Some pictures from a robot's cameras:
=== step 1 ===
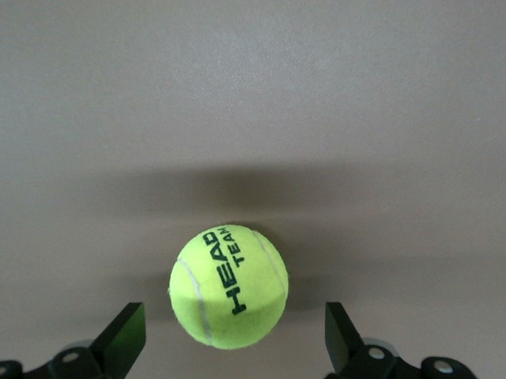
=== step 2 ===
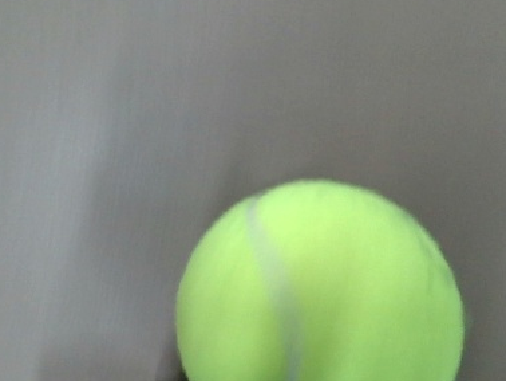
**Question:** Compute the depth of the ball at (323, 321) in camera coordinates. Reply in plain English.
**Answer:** The z-distance from the camera to the ball at (323, 321) is 12 centimetres.

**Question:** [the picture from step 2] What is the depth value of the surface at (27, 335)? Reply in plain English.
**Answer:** Measured from the camera, the surface at (27, 335) is 14 centimetres away.

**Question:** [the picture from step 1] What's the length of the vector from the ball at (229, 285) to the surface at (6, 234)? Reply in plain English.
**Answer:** Measured in 3D, the distance from the ball at (229, 285) to the surface at (6, 234) is 16 centimetres.

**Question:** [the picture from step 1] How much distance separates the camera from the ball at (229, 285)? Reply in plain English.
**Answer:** The ball at (229, 285) sits 14 centimetres from the camera.

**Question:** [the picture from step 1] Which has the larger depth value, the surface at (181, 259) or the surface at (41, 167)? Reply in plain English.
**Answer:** In terms of distance to the camera, between the surface at (181, 259) and the surface at (41, 167) the larger belongs to the surface at (41, 167).

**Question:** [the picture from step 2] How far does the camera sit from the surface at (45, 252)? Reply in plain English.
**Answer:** In camera coordinates, the surface at (45, 252) has a depth of 14 centimetres.

